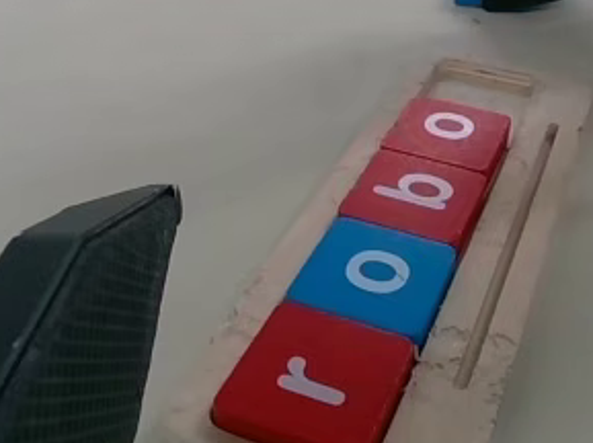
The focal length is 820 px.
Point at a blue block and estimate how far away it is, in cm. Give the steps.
Pixel: (372, 275)
Opposite edges: (313, 253), (442, 299)
Apparent size = sqrt((442 - 313)**2 + (299 - 253)**2) = 137 px
Real size ~ 3.4 cm
Distance from the camera = focal length * real size / apparent size = 820 * 3.4 / 137 = 20.4 cm
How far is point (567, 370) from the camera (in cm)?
19.4
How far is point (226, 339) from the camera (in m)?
0.182
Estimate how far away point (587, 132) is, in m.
0.281
